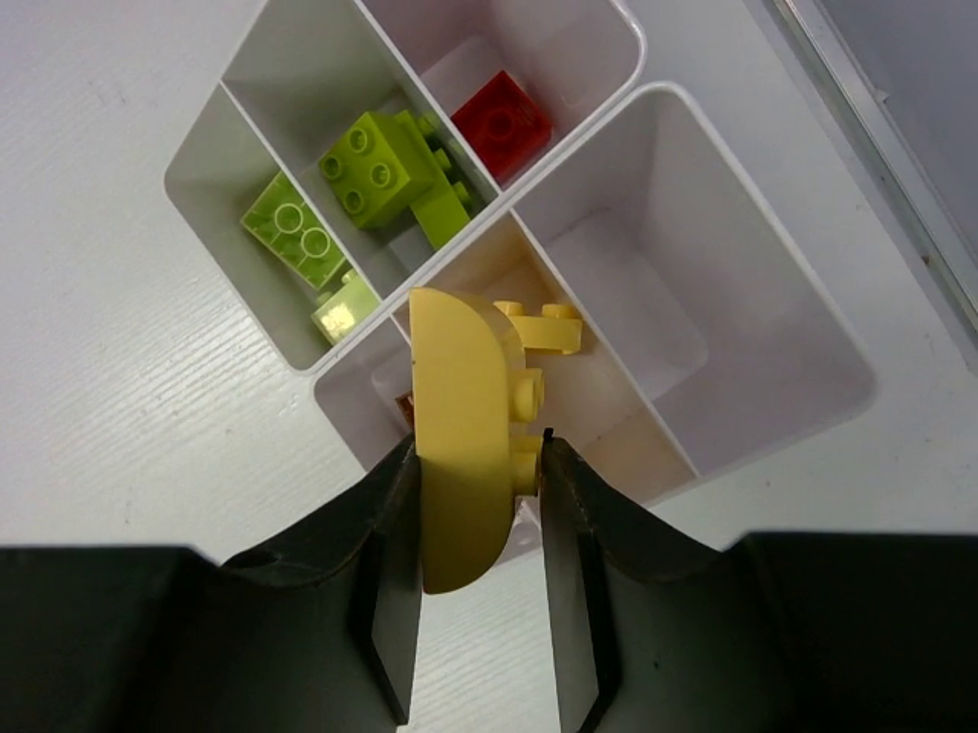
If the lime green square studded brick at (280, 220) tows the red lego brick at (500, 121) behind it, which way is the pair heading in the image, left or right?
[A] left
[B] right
A

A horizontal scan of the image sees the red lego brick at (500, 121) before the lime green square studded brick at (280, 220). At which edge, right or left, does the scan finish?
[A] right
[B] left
B

